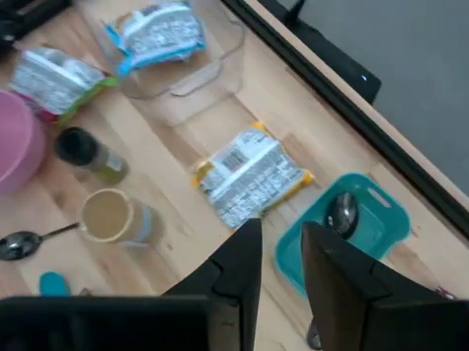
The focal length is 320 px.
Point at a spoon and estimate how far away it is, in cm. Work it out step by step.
Location: (342, 215)
Edge pixels: (330, 203), (358, 223)
Span in the image = √((358 − 330)² + (223 − 203)²) = 34 px
Actual span ≈ 4.3 cm
Depth = focal length × actual span / span in the image = 320 × 4.3 / 34 = 40.5 cm
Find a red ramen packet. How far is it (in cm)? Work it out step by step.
Location: (56, 82)
Edge pixels: (44, 121), (73, 58)
Span in the image = √((73 − 44)² + (121 − 58)²) = 69 px
Actual span ≈ 10.2 cm
Depth = focal length × actual span / span in the image = 320 × 10.2 / 69 = 47.3 cm
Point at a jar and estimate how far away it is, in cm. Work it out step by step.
Location: (80, 149)
Edge pixels: (85, 168), (99, 142)
Span in the image = √((99 − 85)² + (168 − 142)²) = 30 px
Actual span ≈ 3.5 cm
Depth = focal length × actual span / span in the image = 320 × 3.5 / 30 = 37.3 cm
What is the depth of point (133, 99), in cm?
49.9
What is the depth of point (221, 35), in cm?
52.3
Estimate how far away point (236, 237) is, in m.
0.09
